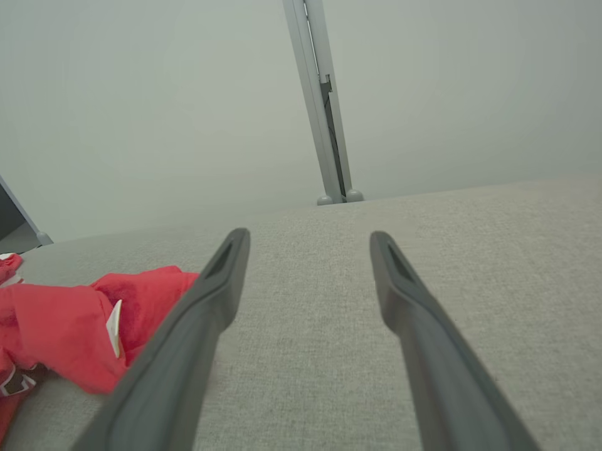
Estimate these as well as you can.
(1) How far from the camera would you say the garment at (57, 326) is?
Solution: 211 millimeters
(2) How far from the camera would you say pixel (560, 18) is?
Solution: 459 millimeters
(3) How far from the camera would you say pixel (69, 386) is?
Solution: 238 millimeters
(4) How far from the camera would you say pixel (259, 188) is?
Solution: 736 millimeters
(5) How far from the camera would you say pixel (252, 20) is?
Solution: 552 millimeters
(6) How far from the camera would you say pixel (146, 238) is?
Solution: 459 millimeters
